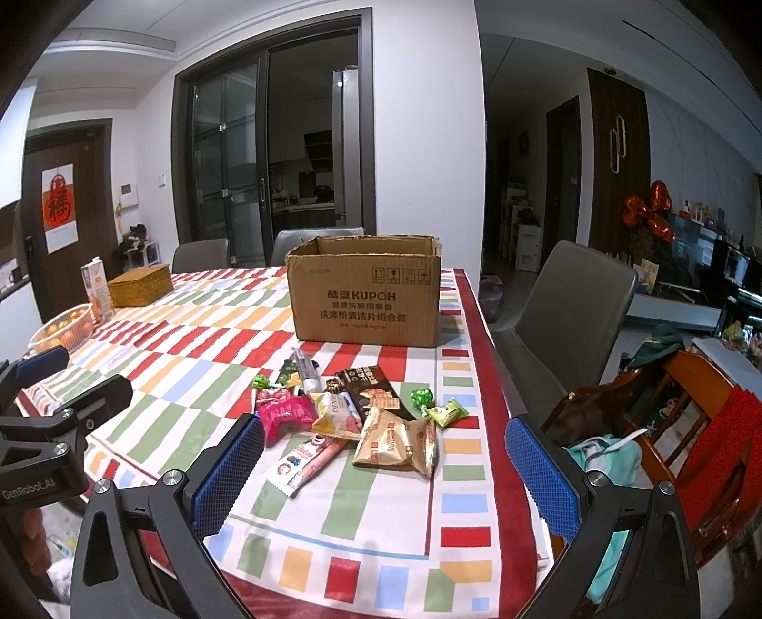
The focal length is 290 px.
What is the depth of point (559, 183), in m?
2.68
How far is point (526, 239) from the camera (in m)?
3.25
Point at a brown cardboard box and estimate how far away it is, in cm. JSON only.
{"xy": [355, 289], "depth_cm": 42.5}
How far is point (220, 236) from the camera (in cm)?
186.1
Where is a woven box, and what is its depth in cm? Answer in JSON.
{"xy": [144, 284], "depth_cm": 67.3}
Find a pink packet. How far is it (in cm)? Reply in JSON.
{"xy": [286, 415], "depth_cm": 29.2}
